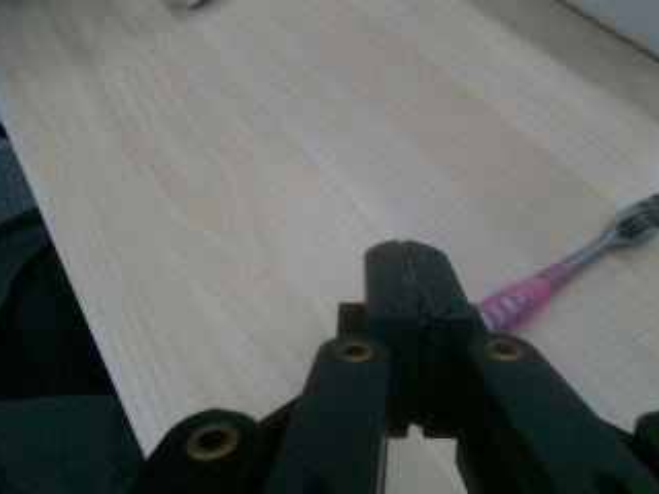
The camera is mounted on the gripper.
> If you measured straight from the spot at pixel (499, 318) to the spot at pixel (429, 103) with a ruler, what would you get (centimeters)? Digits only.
11.1
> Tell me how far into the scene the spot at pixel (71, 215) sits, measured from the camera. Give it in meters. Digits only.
0.204
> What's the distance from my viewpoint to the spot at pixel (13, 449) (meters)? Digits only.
0.245
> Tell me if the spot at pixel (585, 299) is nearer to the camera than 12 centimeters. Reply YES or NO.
NO
